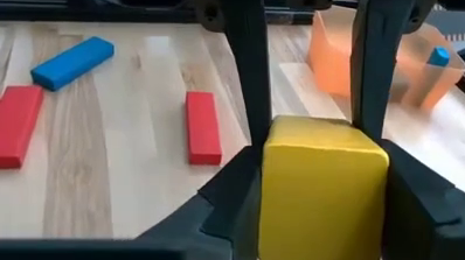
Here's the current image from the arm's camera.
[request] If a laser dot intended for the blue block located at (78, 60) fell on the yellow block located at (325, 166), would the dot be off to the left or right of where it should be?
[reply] right
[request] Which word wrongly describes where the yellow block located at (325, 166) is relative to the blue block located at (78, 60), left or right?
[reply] left
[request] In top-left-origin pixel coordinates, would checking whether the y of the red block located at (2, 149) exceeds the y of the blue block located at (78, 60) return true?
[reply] yes
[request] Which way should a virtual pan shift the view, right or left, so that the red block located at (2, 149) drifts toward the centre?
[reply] left
